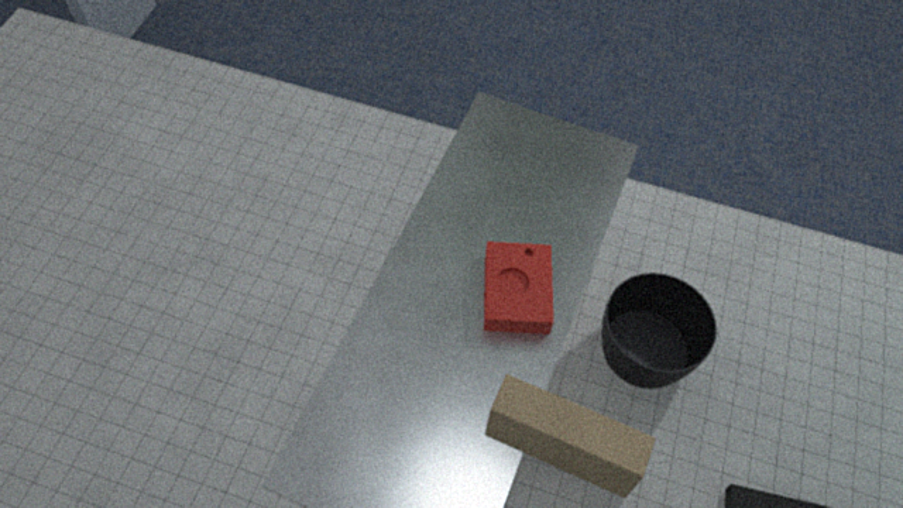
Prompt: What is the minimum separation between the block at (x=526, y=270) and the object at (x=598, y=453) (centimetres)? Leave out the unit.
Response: 7.3

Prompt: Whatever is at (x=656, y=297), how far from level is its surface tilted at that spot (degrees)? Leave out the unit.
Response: 80

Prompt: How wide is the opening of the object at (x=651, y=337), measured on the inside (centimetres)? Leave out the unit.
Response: 10.0

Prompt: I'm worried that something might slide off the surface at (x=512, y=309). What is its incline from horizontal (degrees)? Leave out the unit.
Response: 0

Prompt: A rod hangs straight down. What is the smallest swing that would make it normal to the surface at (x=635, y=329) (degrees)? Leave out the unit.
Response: 0

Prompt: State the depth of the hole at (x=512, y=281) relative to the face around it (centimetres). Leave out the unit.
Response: 0.6

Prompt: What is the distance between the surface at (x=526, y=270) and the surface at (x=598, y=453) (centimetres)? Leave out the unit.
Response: 21.0

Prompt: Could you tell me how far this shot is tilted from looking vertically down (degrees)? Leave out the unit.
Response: 32

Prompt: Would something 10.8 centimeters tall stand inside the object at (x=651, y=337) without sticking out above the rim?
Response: nope

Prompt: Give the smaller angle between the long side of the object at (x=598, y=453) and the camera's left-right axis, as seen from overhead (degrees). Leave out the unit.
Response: 24

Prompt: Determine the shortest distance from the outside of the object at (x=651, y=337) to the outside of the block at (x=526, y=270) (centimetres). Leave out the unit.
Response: 4.6

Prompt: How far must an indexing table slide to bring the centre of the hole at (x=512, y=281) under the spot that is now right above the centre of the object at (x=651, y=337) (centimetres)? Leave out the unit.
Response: 14.4

